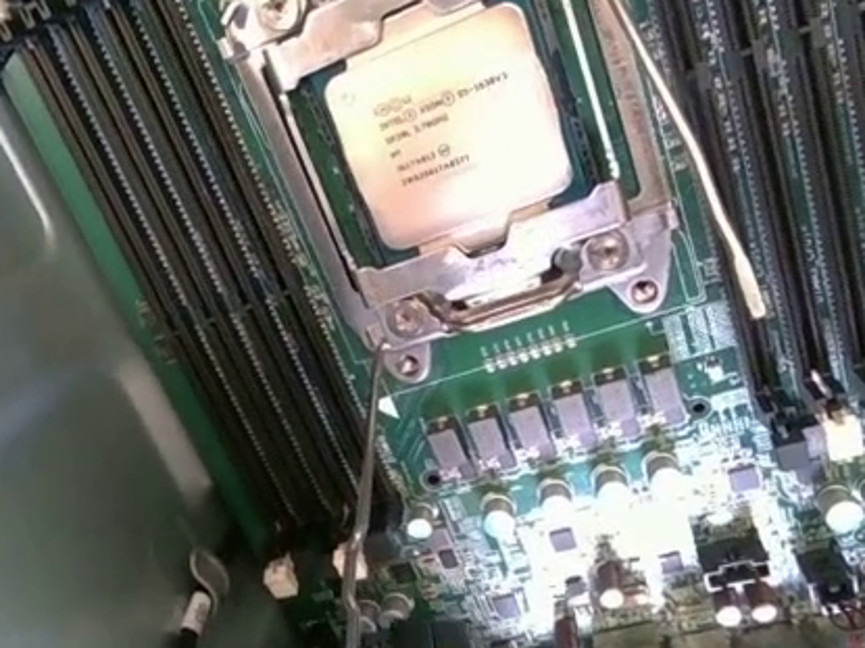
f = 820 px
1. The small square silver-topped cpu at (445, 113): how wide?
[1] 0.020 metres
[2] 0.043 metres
2
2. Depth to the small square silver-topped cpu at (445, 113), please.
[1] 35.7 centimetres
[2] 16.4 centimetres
2
